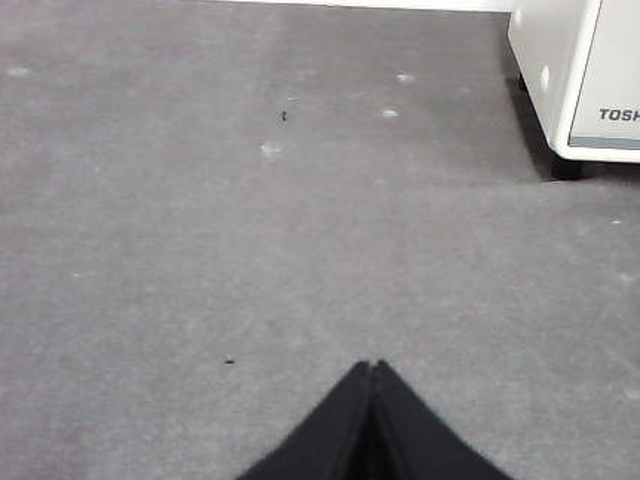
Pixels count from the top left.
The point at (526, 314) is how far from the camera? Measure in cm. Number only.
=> 30.7
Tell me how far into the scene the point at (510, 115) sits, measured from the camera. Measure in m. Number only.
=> 0.480
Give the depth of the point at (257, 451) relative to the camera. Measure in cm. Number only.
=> 24.7
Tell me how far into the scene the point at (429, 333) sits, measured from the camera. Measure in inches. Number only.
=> 11.7
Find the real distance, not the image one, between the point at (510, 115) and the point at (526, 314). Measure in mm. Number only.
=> 218
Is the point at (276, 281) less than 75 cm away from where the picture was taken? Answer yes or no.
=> Yes.
